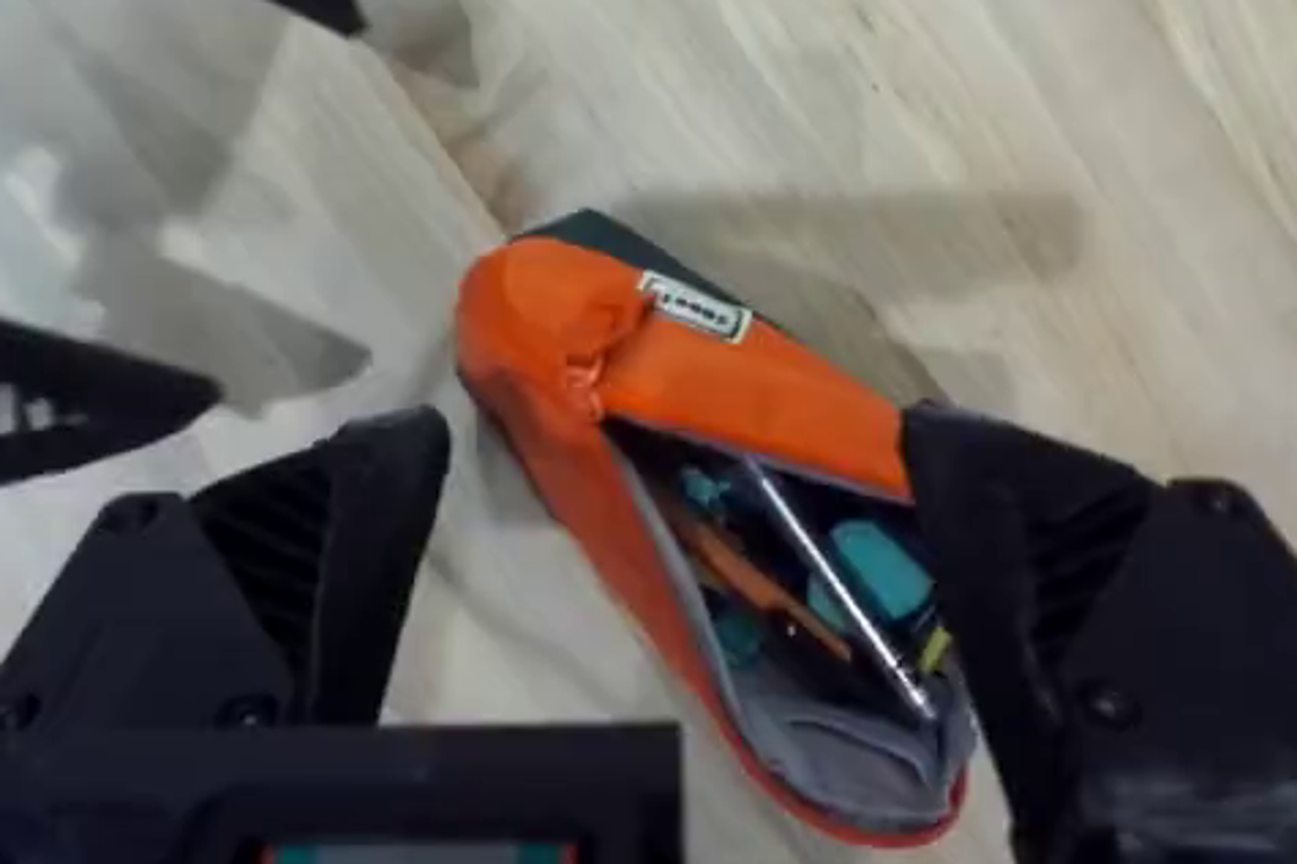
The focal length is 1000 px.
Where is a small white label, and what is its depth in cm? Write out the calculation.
Position in the image: (688, 306)
Endpoints: (637, 285), (749, 329)
Size in pixels = sqrt((749 - 637)^2 + (329 - 285)^2) = 120 px
Actual size ≈ 3.8 cm
Distance from the camera = focal length * actual size / size in pixels = 1000 * 3.8 / 120 = 31.7 cm
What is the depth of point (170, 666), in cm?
11.5
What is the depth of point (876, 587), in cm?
32.7
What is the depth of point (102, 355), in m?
0.24
